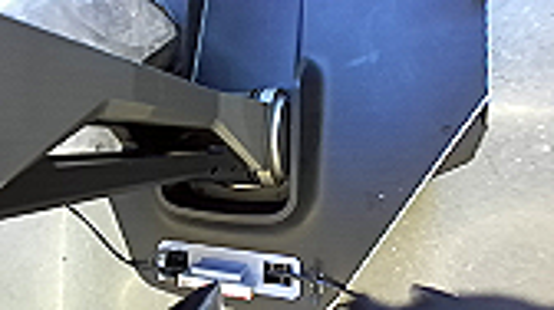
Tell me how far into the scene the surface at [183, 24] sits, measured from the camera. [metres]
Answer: Somewhere near 0.483 metres.
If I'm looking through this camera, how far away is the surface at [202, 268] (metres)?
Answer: Looks like 0.432 metres.
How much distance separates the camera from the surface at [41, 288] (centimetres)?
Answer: About 99.6 centimetres from the camera.
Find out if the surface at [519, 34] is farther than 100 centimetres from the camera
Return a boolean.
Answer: false
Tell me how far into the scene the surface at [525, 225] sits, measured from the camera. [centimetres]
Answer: The depth is 56.3 centimetres.
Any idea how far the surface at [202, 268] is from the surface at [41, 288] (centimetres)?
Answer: Straight line: 93.0 centimetres.
